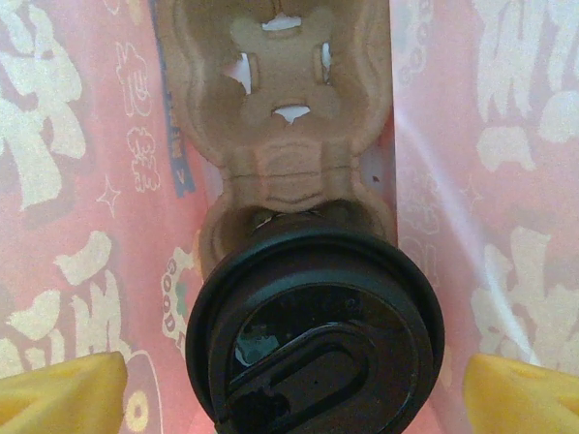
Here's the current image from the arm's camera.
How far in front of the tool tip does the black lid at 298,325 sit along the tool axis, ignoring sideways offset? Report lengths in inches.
About 0.8 in, forward only.
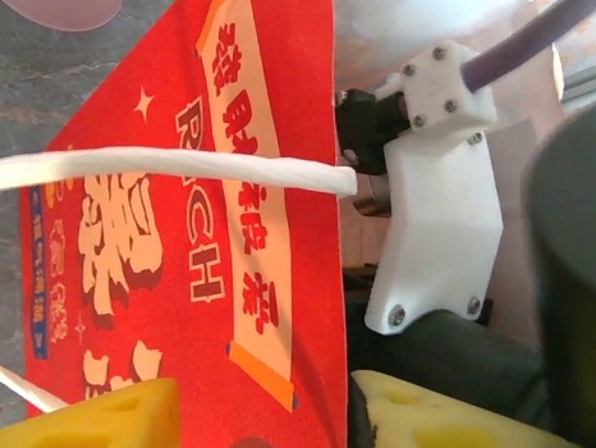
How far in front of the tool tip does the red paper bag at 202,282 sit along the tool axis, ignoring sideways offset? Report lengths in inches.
About 1.6 in, forward only.
